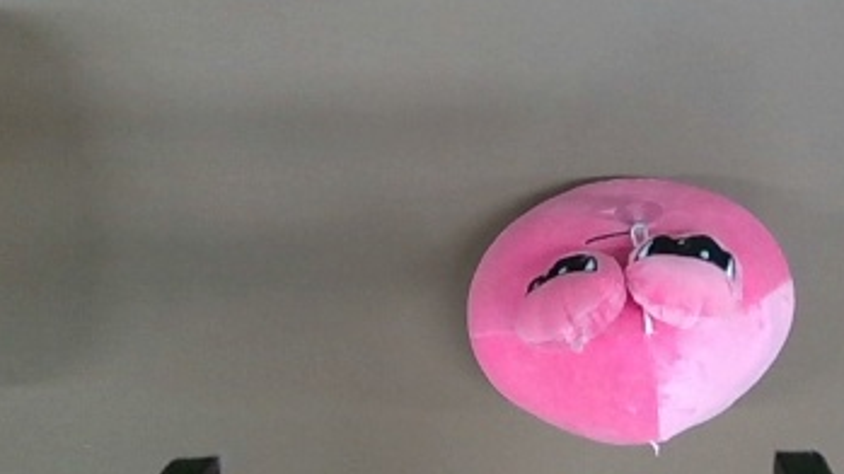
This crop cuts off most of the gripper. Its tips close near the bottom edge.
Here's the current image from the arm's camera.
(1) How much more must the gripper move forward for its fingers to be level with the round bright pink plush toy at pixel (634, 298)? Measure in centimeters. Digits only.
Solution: 29.0
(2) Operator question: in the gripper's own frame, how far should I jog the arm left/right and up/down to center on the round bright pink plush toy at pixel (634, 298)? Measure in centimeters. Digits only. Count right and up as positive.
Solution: [4.9, -5.6]
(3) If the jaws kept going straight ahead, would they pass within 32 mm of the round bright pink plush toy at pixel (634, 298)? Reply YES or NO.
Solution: NO
